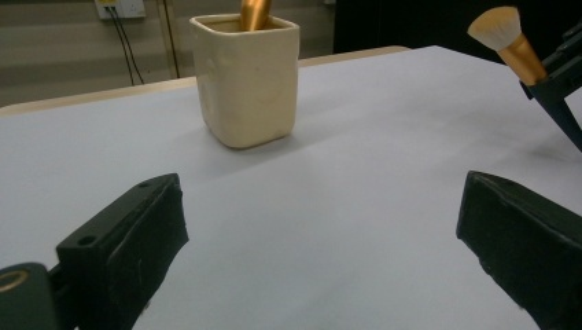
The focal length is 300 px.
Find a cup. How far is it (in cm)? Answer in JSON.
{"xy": [245, 61], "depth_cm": 24.0}
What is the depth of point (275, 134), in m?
0.302
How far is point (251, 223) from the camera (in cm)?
21.7
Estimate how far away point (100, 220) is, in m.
0.065
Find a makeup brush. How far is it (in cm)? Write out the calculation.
Location: (249, 17)
Edge pixels: (240, 15), (268, 15)
Size in the image = 268 - 240 = 28 px
Actual size ≈ 2.6 cm
Distance from the camera = focal length × actual size / size in the image = 300 × 2.6 / 28 = 27.9 cm
